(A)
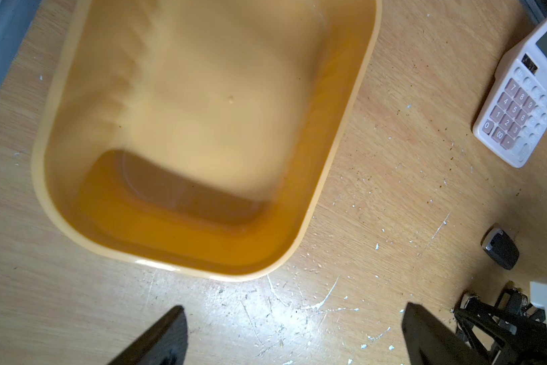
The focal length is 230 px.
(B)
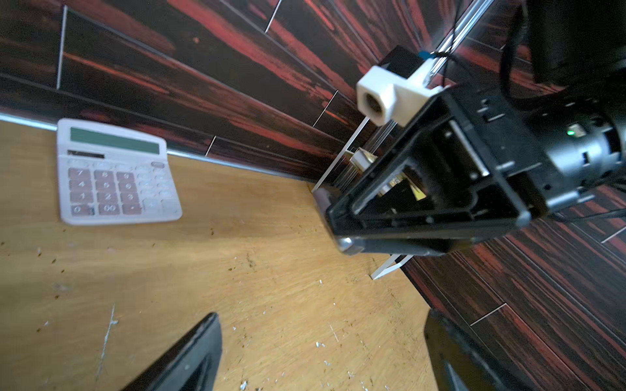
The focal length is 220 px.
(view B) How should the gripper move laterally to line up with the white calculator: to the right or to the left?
left
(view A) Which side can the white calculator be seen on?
right
